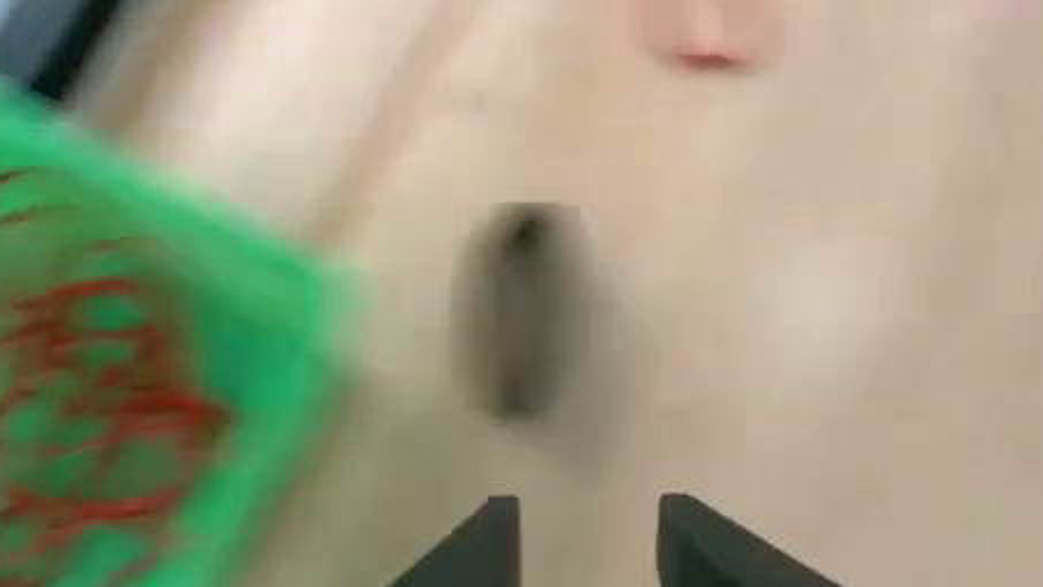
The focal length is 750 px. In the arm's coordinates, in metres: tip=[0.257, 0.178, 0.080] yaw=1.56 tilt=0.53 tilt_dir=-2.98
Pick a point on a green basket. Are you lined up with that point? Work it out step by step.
Green basket: pixel (40, 420)
Going straight down, the gripper lands at: (602, 532)
Offset right in the image ≈ -0.153 m
Offset up in the image ≈ 0.029 m
Image right, in the arm's axes = (cos(yaw), sin(yaw)) = (cos(1.56), sin(1.56)) = (0.011, 1.000)
Image up, in the arm's axes = (-sin(yaw), cos(yaw)) = (-1.000, 0.011)
Move = offset right × image right + offset up × image up = -0.153 × (0.011, 1.000) + 0.029 × (-1.000, 0.011) = (-0.031, -0.153) m
Target = tip + move = (0.257, 0.178) + (-0.031, -0.153) = (0.226, 0.025) m
Distance to move = √((-0.031)² + (-0.153)²) = 0.156 m
Lined up (within 0.02 m)? 0.156 ≥ 0.02, so no
